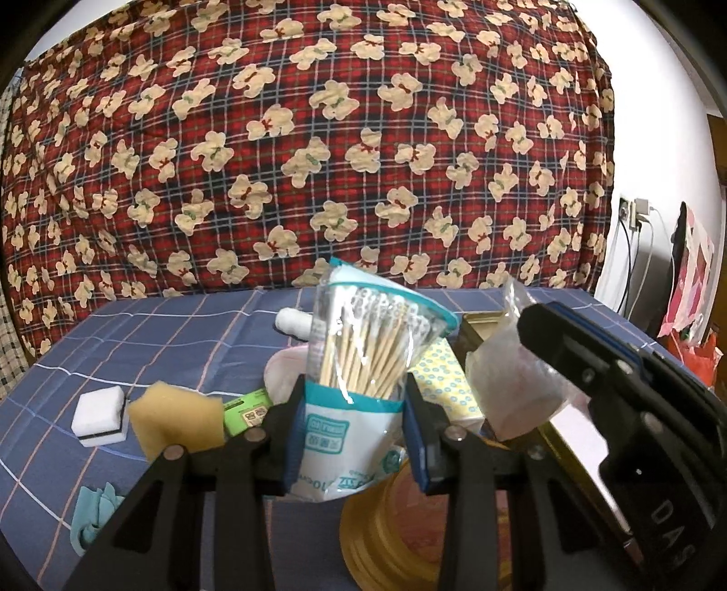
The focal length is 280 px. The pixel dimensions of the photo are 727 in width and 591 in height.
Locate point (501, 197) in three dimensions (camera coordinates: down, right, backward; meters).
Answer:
(-0.228, 0.294, -0.471)

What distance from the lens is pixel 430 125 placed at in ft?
1.275

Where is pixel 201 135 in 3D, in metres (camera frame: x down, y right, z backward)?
(-0.284, -0.249, -0.331)

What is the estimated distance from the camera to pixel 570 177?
1.506 feet

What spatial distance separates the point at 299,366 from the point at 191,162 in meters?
0.391

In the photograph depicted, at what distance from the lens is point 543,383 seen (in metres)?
0.090

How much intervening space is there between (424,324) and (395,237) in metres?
0.388

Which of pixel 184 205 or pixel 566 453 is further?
pixel 184 205

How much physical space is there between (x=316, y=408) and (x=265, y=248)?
1.311 ft

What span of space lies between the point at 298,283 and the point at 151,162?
1.181 ft

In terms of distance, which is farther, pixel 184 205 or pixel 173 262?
pixel 173 262

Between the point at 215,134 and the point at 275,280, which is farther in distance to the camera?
the point at 275,280

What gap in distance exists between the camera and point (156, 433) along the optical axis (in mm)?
133

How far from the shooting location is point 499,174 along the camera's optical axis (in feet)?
1.477

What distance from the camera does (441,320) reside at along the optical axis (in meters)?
0.119

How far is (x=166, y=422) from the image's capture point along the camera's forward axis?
13.5cm

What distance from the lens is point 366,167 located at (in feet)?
1.333

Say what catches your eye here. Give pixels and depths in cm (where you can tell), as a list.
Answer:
- green pack [248, 409]: 19.4 cm
- white sponge [97, 415]
- yellow sponge [174, 419]: 13.8 cm
- red bear-print blanket [317, 136]: 36.8 cm
- blue checked table [172, 336]: 33.3 cm
- crumpled clear plastic bag [514, 386]
